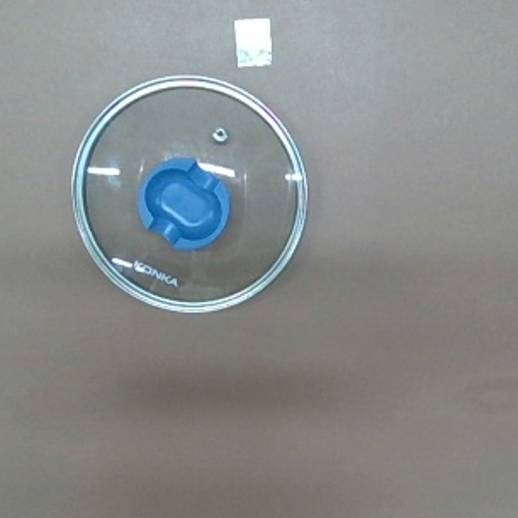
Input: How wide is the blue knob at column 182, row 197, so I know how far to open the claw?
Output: About 61 millimeters.
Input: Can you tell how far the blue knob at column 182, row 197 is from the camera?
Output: Looks like 445 millimeters.
